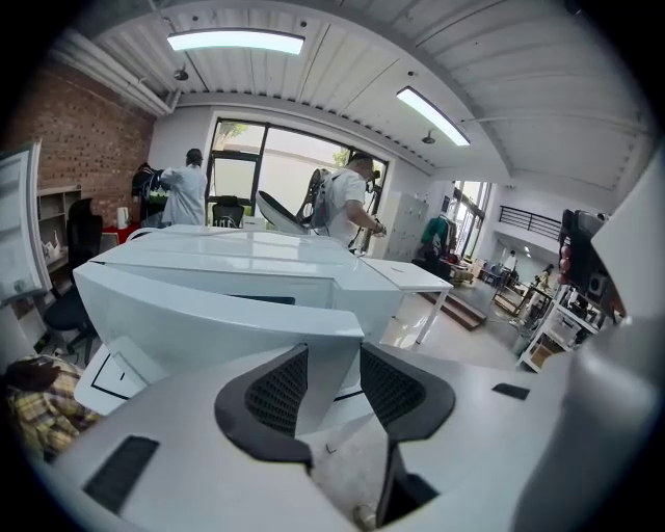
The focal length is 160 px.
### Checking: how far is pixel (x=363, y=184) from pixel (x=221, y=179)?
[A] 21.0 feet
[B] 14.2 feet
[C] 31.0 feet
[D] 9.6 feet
[D] 9.6 feet

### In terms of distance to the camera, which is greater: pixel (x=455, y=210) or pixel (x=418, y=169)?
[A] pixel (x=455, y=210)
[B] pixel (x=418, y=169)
[A] pixel (x=455, y=210)

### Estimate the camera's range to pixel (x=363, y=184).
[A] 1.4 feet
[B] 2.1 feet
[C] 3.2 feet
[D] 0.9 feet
[C] 3.2 feet

